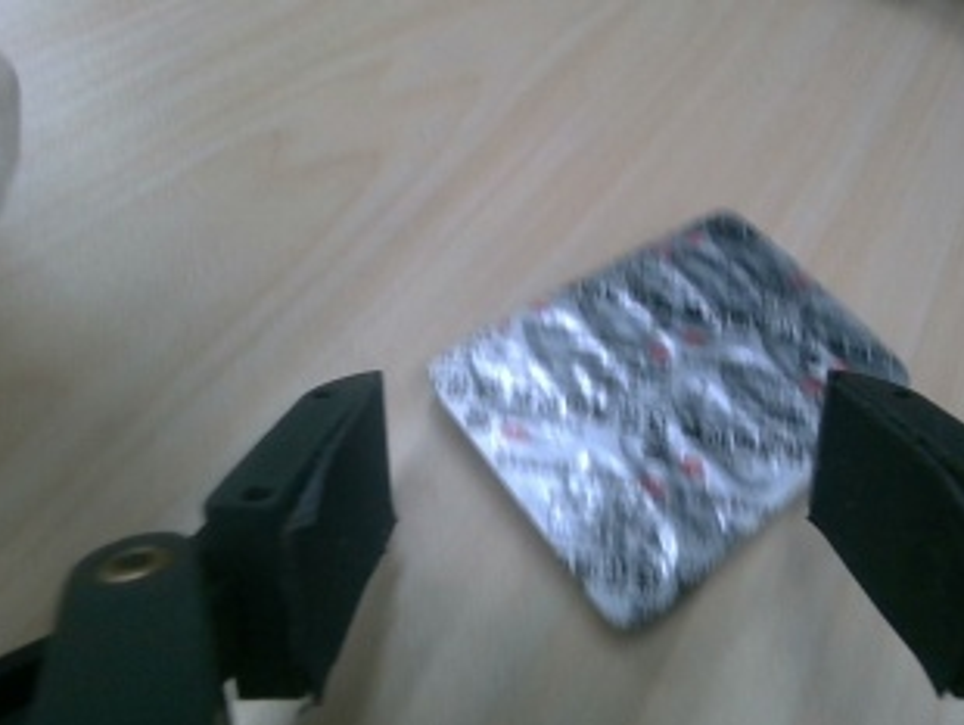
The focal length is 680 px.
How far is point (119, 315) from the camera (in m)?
0.126
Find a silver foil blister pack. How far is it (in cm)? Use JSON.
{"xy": [632, 396], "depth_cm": 12.5}
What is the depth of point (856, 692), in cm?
11.0
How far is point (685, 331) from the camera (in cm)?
13.6
